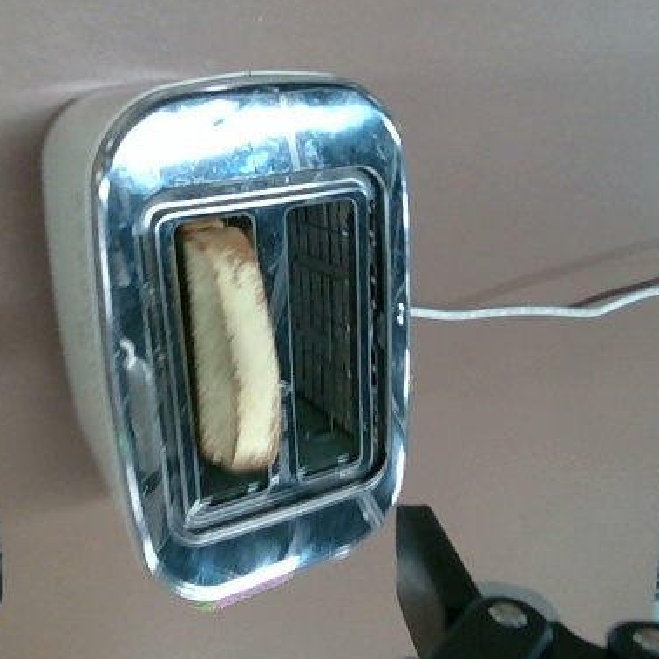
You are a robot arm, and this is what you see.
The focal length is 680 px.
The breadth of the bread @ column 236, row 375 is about 1.5in.
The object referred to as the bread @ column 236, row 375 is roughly 4.3in long.
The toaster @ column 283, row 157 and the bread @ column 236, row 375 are 3.7in apart.
